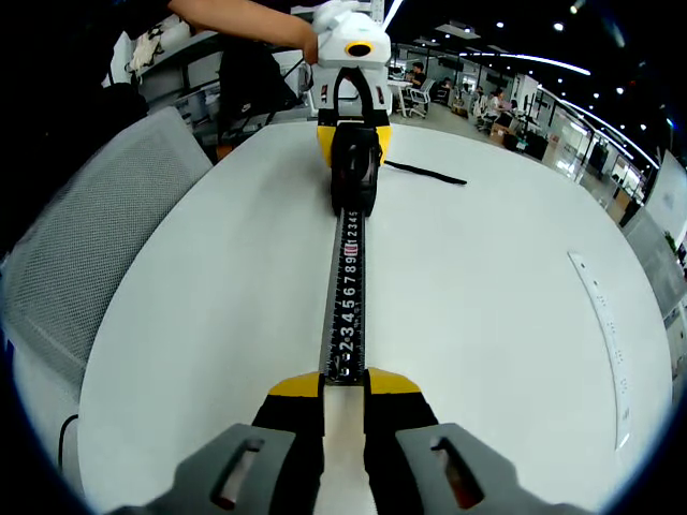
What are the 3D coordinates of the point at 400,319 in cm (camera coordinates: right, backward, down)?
(3.8, -15.6, 3.8)

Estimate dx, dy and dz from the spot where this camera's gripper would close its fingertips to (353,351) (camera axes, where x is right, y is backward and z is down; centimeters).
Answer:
(-0.1, -0.3, -1.0)

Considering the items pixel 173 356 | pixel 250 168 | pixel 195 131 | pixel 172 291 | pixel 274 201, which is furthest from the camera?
pixel 195 131

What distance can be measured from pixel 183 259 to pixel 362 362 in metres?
0.197

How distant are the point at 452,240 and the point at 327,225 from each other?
126mm

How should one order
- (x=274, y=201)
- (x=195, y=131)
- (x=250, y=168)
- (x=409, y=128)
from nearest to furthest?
(x=274, y=201)
(x=250, y=168)
(x=409, y=128)
(x=195, y=131)

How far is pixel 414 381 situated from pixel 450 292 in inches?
3.13

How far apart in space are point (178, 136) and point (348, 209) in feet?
1.119

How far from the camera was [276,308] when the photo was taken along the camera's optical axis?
0.522 ft

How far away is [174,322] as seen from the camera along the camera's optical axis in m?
0.143

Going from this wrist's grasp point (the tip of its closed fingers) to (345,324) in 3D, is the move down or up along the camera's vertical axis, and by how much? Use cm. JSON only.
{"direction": "up", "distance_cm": 2.4}

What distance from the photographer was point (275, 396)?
0.076 metres

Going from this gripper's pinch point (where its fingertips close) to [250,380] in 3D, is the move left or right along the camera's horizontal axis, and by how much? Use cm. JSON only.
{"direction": "left", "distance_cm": 6.6}

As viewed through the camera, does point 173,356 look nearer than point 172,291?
Yes

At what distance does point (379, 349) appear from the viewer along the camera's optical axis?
5.57 inches

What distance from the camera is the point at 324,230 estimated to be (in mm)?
214

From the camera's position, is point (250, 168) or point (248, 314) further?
point (250, 168)

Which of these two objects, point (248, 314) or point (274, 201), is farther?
point (274, 201)

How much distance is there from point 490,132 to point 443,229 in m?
5.125

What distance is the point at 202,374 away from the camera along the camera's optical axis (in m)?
0.120

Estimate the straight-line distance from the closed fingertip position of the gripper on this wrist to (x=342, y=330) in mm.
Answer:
25

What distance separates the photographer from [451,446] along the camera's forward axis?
0.045 metres

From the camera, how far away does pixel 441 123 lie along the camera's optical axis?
3.489 meters

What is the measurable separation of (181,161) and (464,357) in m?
0.461

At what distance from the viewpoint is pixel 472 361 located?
0.133 meters

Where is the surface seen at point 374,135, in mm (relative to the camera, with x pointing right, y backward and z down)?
(24, -184, -119)

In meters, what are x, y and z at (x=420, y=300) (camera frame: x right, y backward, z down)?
(0.055, -0.166, 0.027)
